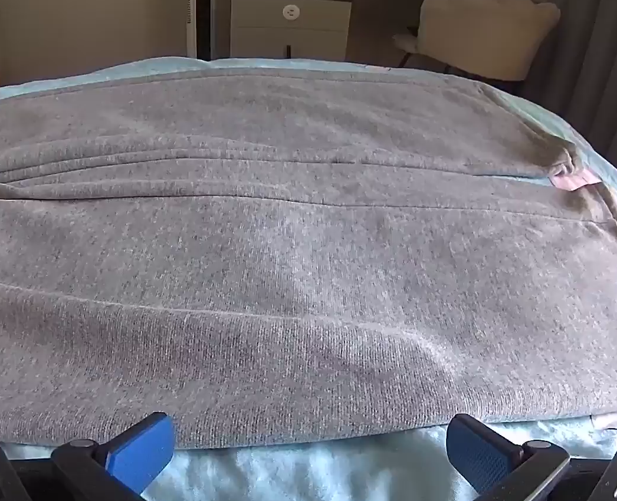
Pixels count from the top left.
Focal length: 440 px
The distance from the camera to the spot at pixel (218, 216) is 28.2 centimeters.
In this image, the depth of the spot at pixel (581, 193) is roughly 36.8 centimeters.
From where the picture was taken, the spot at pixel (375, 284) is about 25.4 centimeters away.
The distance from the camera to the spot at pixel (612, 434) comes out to 17.3 centimeters.
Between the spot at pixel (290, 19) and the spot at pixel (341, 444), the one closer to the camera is the spot at pixel (341, 444).
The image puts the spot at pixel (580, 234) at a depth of 31.8 centimeters.
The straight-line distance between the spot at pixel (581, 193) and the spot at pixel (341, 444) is 34.9 centimeters.
